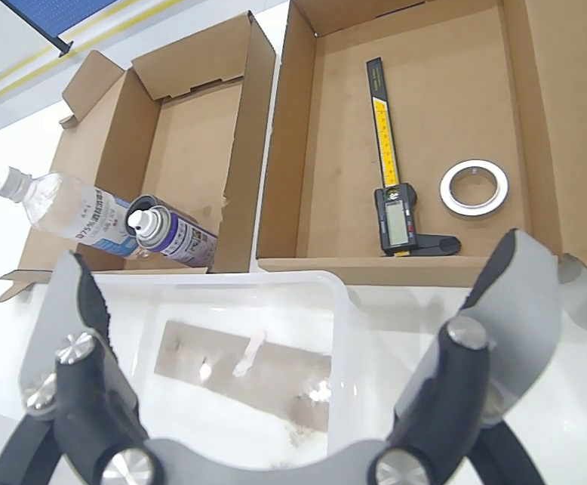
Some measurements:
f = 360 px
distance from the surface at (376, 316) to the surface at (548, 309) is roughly 23.2 centimetres
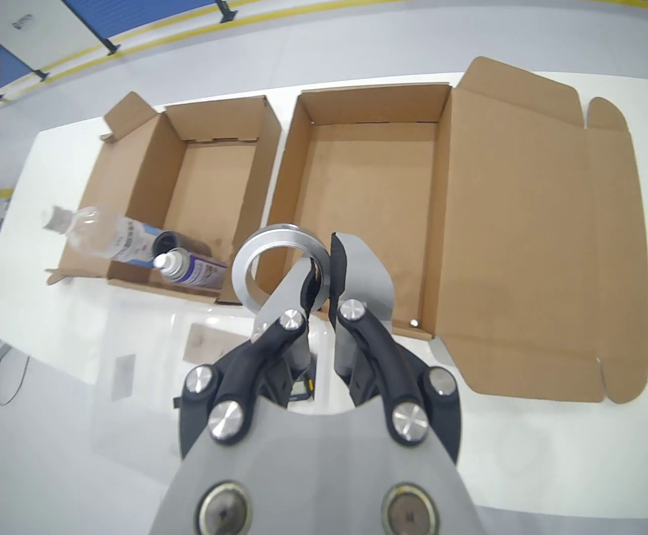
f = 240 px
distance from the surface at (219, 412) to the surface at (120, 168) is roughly 58.6 centimetres
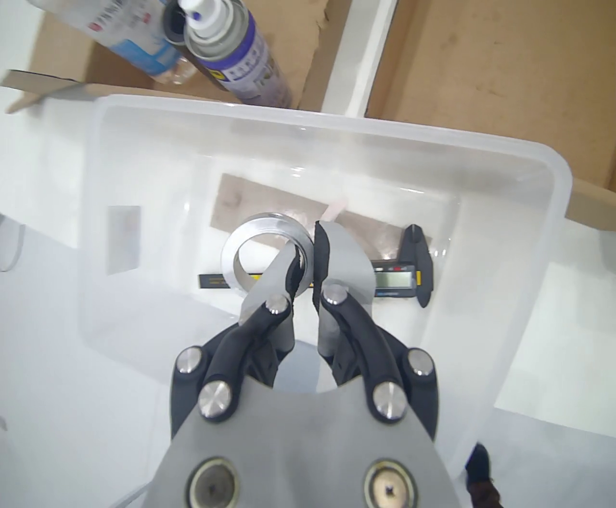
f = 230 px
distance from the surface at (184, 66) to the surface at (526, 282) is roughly 32.3 centimetres
